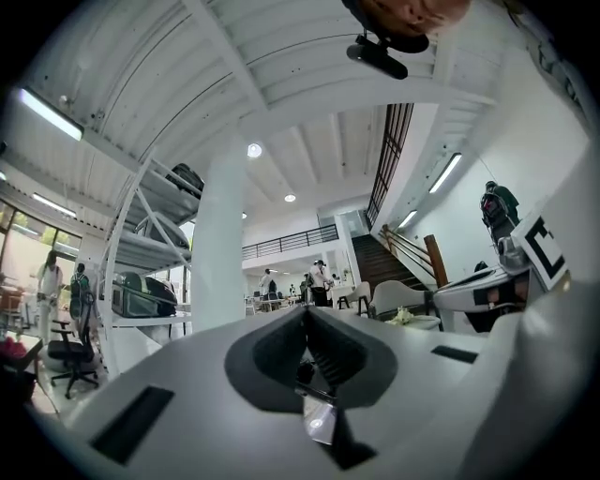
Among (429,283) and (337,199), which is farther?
(337,199)

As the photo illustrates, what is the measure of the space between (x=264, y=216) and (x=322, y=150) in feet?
14.325

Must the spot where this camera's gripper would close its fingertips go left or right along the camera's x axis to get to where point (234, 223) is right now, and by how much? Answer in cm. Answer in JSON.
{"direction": "left", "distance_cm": 48.3}

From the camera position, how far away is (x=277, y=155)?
16.904 ft

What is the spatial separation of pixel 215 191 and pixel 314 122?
200.63 inches

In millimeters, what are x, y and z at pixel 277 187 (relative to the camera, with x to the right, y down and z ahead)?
(-1266, -2582, 6764)

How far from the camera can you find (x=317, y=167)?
612.1 cm

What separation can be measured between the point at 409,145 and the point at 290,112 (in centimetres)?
202.7

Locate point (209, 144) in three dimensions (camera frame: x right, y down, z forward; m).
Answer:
(-1.202, -1.206, 1.424)

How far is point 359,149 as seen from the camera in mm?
5239

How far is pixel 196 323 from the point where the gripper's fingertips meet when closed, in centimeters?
86.0

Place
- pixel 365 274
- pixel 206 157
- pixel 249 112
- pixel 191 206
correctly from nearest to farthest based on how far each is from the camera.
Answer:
1. pixel 191 206
2. pixel 249 112
3. pixel 206 157
4. pixel 365 274

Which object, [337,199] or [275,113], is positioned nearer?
[275,113]

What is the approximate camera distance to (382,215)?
158.89 inches

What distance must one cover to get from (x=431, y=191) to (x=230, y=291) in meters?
3.740

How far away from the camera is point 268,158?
16.862 feet

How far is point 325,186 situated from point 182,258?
7119mm

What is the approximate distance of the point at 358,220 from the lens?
6.192 m

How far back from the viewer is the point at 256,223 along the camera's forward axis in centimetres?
744.8

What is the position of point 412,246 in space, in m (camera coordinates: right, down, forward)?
(2.409, 0.162, 2.668)

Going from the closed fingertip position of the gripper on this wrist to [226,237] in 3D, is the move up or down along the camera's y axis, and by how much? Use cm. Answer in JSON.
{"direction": "up", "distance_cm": 6.0}

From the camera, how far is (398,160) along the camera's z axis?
2.244 m

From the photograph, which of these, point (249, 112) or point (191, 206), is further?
point (249, 112)

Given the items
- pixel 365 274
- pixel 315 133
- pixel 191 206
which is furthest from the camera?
pixel 315 133

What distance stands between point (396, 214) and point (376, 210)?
115.3 cm

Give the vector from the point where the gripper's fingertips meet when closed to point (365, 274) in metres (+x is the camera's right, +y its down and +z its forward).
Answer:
(1.019, 0.538, 2.104)

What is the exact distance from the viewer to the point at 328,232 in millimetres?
6463
